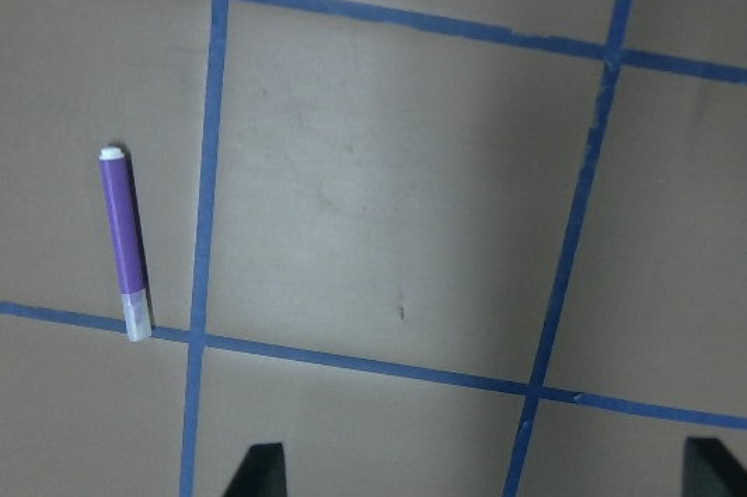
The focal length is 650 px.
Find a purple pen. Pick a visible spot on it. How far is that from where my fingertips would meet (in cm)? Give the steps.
Where the fingertips would meet: at (480, 453), depth ≈ 16.0 cm
Purple pen: at (112, 163), depth ≈ 40.8 cm
Ahead = object depth − fingertip depth = 40.8 − 16.0 = 24.8 cm
Right of the fingertips ≈ -21.1 cm
Down from the fingertips ≈ -9.4 cm
Straight-line distance = √(ahead² + right² + down²) = √(24.8² + (-21.1)² + (-9.4)²) = 33.9 cm
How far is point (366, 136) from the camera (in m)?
0.412
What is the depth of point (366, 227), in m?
0.430
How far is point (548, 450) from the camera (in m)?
0.480
